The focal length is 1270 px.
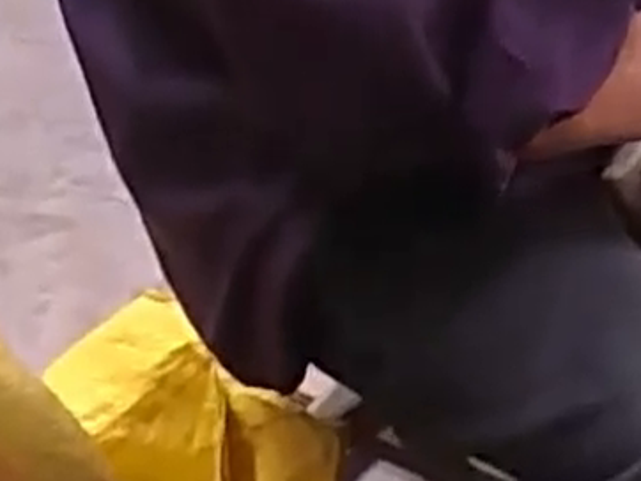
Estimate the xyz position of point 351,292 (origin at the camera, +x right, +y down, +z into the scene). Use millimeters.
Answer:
(16, 27, 669)

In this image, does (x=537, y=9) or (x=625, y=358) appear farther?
(x=537, y=9)

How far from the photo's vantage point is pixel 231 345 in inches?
31.57

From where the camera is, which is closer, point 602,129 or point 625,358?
point 625,358

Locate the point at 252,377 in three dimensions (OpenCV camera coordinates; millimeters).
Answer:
(-43, 86, 804)

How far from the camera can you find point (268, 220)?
700 mm

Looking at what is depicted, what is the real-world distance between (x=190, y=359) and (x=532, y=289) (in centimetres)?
45.1

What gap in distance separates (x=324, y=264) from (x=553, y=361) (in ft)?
0.592

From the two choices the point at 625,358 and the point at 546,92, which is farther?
the point at 546,92

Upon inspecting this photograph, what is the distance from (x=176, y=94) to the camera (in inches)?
28.69

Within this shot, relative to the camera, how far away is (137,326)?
102.0 centimetres

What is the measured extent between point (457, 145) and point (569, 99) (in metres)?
0.057

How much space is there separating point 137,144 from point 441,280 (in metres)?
0.208

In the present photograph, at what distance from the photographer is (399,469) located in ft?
3.914

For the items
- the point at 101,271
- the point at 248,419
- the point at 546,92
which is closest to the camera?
the point at 546,92

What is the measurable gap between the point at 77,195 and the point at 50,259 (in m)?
0.157

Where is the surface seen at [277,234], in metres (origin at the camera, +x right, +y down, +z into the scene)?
(-0.024, -0.003, 0.708)

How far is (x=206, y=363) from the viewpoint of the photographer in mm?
983

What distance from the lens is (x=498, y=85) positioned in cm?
58.3

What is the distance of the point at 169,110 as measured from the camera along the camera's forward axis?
729 millimetres

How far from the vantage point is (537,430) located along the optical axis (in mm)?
552

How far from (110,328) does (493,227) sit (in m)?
0.484

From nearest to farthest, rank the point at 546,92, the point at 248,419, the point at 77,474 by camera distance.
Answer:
the point at 546,92 < the point at 77,474 < the point at 248,419
